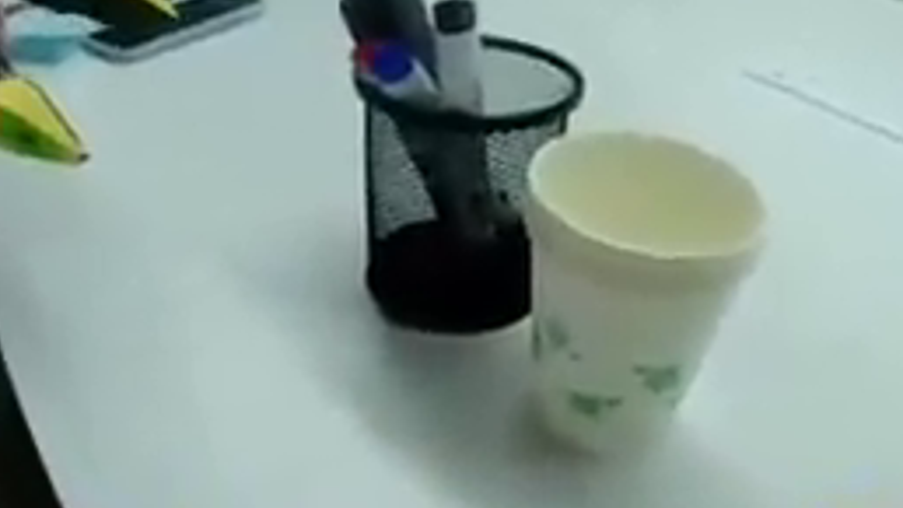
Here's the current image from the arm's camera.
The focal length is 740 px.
Would an on-camera flash light the paper cup more strongly than the phone?
Options: no | yes
yes
Supposing the image were spun a quarter turn four times, would the phone lie to the left or right of the paper cup?
Options: left | right
left
If a scanner swept across the photo starting from its right edge, which would it reach first, the phone or the paper cup?
Options: the phone | the paper cup
the paper cup
If both were the same real size, which would look smaller in the photo: the phone or the paper cup?
Options: the paper cup | the phone
the phone
